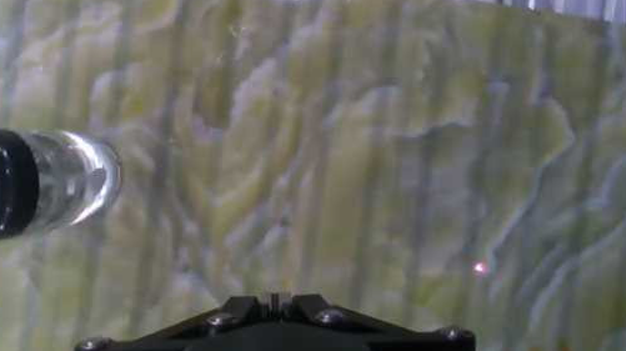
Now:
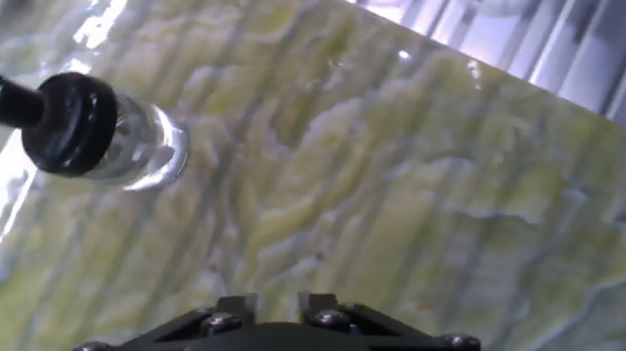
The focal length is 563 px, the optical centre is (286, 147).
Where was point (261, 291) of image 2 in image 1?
[239, 275]
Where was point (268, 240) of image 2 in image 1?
[230, 224]
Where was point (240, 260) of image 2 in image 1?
[209, 252]
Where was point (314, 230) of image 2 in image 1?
[273, 202]
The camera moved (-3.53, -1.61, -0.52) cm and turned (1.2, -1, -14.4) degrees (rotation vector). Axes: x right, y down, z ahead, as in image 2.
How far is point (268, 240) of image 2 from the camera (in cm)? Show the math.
In image 1: (230, 224)
Lens distortion: small
Without the rotation = (230, 224) rotated by (-1.2, 1, 14.4) degrees = (221, 221)
Shift in x = 221 - 268 = -47 px
Pixels from centre = 221 - 286 = -65 px
Depth = (focal length * move right - pixels from centre * move ahead) / shift = (563 * (-3.53) - (-65) * (-0.52)) / (-47) = (-1987.39 - 33.8) / (-47) = -2021.19 / (-47) = 43.0 cm
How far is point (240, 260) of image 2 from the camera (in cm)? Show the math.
In image 1: (209, 252)
Lens distortion: small
Without the rotation = (209, 252) rotated by (-1.2, 1, 14.4) degrees = (193, 243)
Shift in x = 193 - 240 = -47 px
Pixels from centre = 193 - 286 = -93 px
Depth = (focal length * move right - pixels from centre * move ahead) / shift = (563 * (-3.53) - (-93) * (-0.52)) / (-47) = (-1987.39 - 48.36) / (-47) = -2035.75 / (-47) = 43.3 cm
